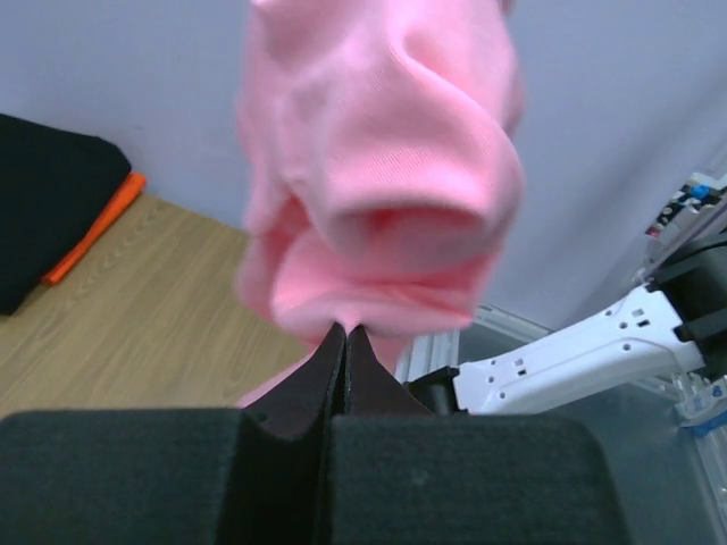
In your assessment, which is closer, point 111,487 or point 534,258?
point 111,487

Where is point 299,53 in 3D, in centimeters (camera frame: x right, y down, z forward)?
(-2.3, -7.7, 15.2)

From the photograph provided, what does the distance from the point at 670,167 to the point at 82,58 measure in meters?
0.776

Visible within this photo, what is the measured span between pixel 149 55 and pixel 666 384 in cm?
97.3

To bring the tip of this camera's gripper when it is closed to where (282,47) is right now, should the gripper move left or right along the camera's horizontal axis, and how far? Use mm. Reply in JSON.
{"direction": "left", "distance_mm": 24}

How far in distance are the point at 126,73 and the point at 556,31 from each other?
1.768ft

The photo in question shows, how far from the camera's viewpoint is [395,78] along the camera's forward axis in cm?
13.4

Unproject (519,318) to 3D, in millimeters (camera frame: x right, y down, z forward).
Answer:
(263, 68, 763)

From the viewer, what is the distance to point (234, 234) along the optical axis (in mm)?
695

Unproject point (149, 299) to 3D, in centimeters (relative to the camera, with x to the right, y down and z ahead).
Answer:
(-27.9, 2.6, 56.7)

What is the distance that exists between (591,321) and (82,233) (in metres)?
0.596

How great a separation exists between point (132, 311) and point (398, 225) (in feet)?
1.669

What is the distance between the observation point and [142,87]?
60.2cm

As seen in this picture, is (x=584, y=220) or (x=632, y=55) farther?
(x=584, y=220)

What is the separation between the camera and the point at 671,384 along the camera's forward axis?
2.581 feet

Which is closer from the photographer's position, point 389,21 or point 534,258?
point 389,21

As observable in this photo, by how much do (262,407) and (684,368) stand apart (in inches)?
14.48

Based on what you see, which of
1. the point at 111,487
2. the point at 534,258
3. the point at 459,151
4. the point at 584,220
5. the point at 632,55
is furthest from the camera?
the point at 534,258

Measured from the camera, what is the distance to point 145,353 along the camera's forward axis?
517 mm

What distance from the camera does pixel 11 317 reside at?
49.2 cm

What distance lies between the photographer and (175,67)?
1.881 ft

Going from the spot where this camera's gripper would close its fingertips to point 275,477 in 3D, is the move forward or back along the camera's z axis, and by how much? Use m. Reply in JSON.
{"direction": "back", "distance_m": 0.101}

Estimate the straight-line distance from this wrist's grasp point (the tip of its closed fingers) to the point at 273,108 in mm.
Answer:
80

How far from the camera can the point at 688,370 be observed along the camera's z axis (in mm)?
337

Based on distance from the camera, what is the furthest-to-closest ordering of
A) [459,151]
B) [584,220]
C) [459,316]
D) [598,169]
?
[584,220] → [598,169] → [459,316] → [459,151]

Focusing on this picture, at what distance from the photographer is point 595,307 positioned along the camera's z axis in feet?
2.381

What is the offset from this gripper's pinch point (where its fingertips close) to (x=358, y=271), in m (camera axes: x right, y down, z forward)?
(0.003, -0.019, 0.001)
